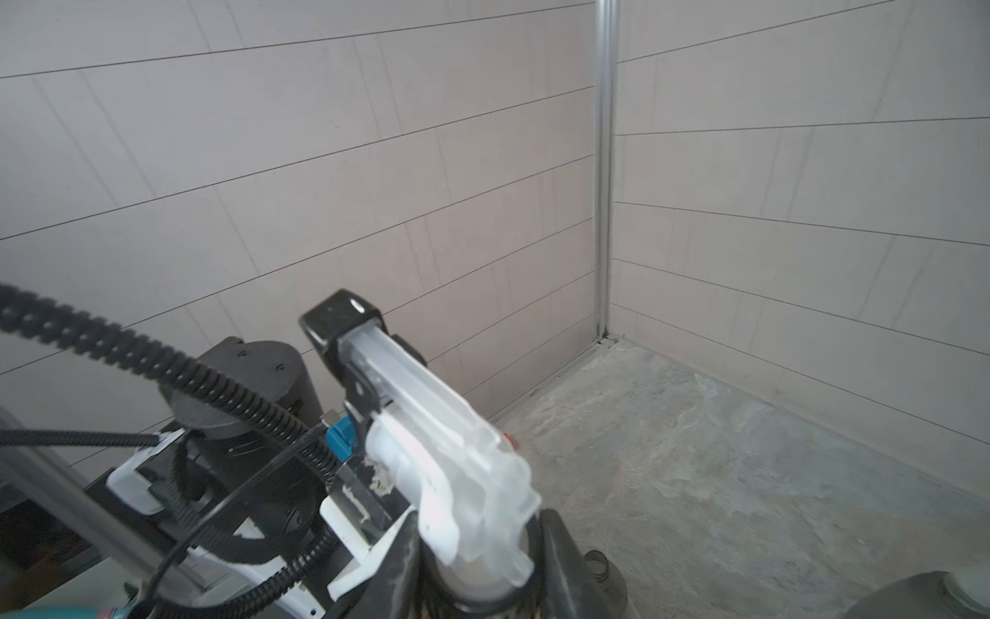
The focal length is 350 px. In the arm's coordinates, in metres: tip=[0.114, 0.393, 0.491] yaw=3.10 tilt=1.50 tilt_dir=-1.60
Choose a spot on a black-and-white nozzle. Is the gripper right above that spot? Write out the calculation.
Black-and-white nozzle: at (439, 455)
Spot straight below the gripper: (482, 527)
Error right in the image ~ -0.004 m
Error up in the image ~ -0.003 m
Image right, in the arm's axes = (cos(yaw), sin(yaw)) = (cos(3.10), sin(3.10)) = (-0.999, 0.042)
Image up, in the arm's axes = (-sin(yaw), cos(yaw)) = (-0.042, -0.999)
Move = error right * image right + error up * image up = -0.004 * (-0.999, 0.042) + (-0.003) * (-0.042, -0.999) = (0.004, 0.003) m
Target = tip + move = (0.114, 0.393) + (0.004, 0.003) = (0.118, 0.396) m
Length of the move = sqrt(0.004**2 + 0.003**2) = 0.005 m
Lined up (within 0.02 m)? 0.005 < 0.02, so yes
